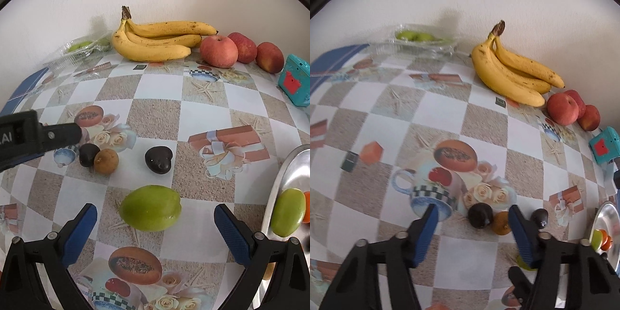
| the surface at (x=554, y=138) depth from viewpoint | 9 inches |
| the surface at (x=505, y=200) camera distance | 7 inches |
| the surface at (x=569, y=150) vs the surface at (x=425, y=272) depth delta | 5 inches |
